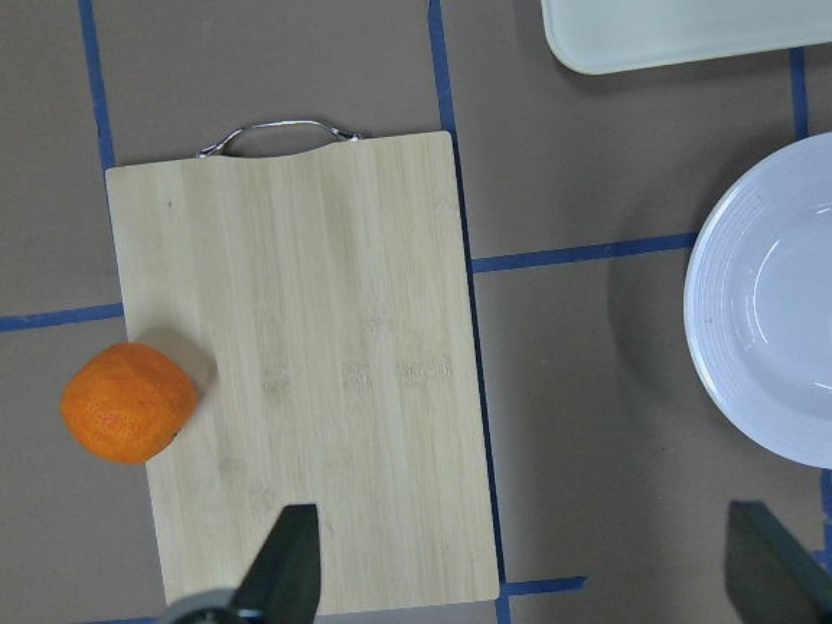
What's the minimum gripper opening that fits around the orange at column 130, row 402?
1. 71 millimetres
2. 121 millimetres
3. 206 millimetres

1

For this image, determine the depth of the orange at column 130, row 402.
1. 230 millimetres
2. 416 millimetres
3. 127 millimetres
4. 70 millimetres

2

